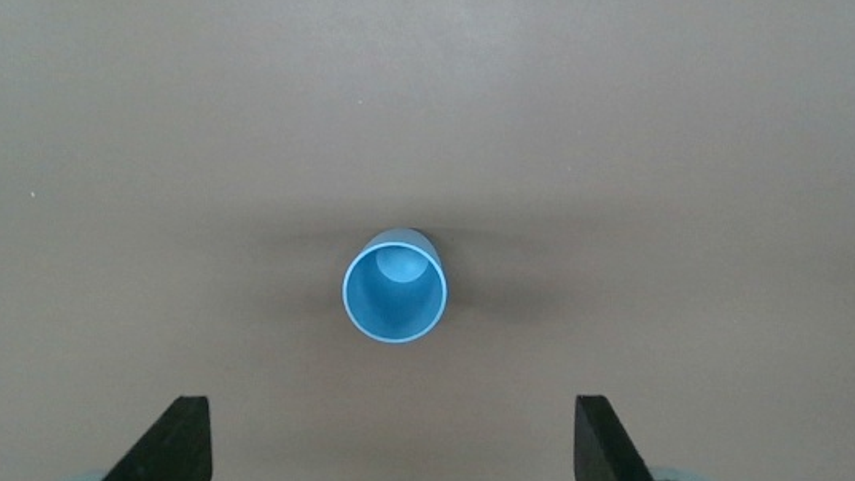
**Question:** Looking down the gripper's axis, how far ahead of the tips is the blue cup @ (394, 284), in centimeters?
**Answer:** 39.3 centimeters

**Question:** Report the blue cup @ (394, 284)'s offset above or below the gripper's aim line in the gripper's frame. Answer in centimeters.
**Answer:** Down 7.1 centimeters

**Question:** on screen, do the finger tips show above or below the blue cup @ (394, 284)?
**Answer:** Below

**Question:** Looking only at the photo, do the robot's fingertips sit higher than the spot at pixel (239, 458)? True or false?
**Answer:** True

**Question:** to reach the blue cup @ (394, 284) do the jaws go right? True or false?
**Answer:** False

